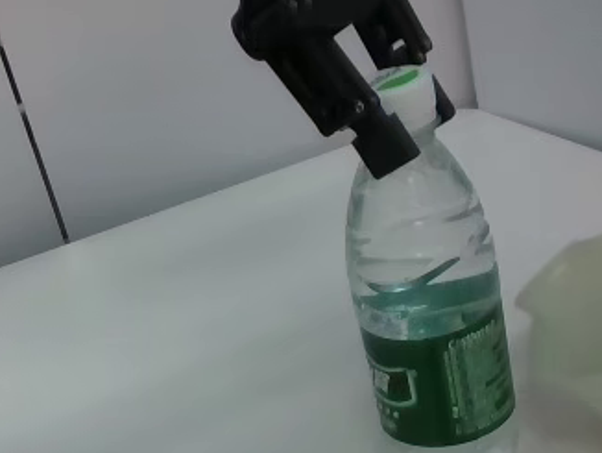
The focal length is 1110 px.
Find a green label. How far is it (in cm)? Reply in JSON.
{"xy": [442, 389], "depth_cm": 46.4}
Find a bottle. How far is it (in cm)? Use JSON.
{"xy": [421, 269], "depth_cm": 44.4}
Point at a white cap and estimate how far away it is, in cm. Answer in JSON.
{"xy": [405, 91], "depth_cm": 42.0}
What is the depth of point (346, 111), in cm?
41.6
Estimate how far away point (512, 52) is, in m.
0.862
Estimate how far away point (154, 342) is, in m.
0.695
